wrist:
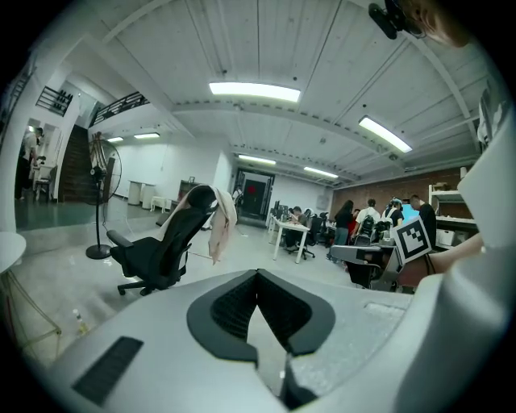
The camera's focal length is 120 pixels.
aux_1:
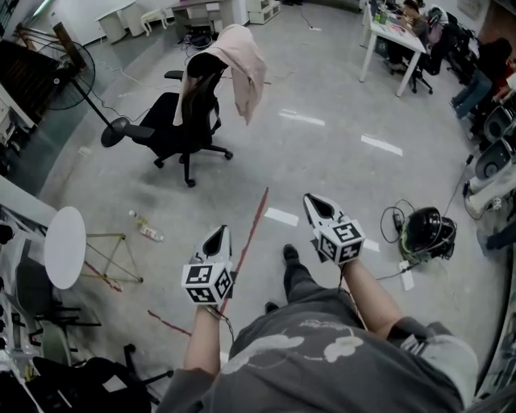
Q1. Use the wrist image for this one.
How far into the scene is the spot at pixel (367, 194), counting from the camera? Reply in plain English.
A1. It's about 3.54 m away.

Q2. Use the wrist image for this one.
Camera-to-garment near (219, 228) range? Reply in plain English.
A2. Roughly 0.75 m.

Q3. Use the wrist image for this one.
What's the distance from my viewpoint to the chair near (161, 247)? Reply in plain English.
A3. Close to 0.59 m.

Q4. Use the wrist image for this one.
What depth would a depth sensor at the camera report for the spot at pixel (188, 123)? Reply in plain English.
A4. 2.71 m or so.

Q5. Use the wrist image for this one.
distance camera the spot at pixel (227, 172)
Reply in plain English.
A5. About 4.22 m from the camera.

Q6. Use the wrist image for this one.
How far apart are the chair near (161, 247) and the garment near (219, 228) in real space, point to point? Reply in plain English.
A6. roughly 0.38 m

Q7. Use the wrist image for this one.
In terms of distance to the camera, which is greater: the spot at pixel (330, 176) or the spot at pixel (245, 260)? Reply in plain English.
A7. That's the spot at pixel (330, 176).

